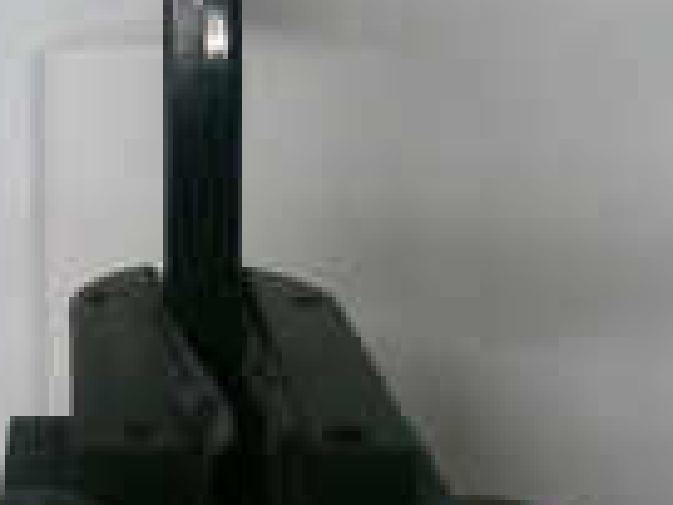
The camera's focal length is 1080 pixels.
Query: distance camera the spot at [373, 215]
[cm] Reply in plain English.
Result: That's 27.7 cm.
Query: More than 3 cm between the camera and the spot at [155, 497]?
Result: yes
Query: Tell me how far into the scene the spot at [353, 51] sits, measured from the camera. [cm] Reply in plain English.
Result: The camera is 27.8 cm from the spot at [353, 51].
